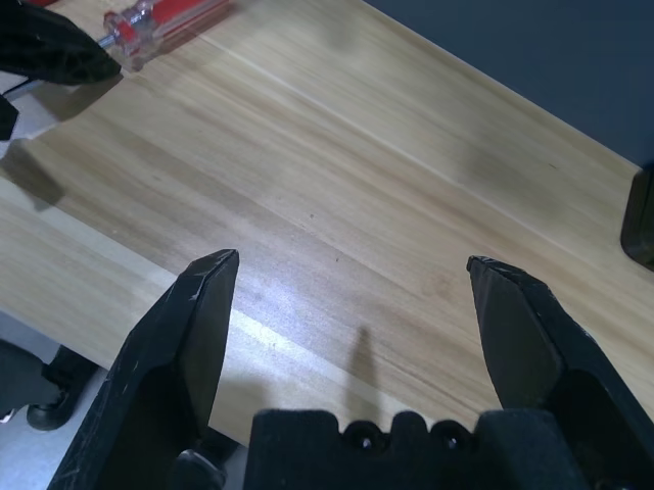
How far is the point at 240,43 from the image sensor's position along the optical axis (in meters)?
0.264

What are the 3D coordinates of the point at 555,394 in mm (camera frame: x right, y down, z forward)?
(46, 31, 80)

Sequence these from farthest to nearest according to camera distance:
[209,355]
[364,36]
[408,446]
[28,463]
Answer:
[28,463] > [364,36] > [209,355] > [408,446]

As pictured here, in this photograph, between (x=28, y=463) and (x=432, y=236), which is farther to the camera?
(x=28, y=463)

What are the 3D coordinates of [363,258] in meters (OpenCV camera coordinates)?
(0.023, 0.009, 0.226)

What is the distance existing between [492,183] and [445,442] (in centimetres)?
22.5

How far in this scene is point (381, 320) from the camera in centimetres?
21.6

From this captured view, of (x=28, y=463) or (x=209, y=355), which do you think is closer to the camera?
(x=209, y=355)

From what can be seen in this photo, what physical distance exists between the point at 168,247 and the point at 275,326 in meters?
0.070

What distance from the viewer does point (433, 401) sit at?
20.7 centimetres

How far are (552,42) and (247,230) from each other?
8.65 inches

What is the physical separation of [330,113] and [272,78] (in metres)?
0.044

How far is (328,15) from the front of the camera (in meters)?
0.284

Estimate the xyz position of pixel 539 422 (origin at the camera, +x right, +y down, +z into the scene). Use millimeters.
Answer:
(33, 28, 62)

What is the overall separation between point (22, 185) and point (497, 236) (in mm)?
267

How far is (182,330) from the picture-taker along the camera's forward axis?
8.7 centimetres

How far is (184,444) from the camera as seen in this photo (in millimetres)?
89

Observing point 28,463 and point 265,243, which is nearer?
point 265,243

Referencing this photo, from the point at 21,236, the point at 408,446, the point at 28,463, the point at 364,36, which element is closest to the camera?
the point at 408,446

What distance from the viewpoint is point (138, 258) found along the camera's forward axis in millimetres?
208

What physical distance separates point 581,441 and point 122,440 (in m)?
0.083

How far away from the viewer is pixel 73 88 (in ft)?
0.772

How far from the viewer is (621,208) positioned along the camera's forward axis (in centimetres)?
26.9
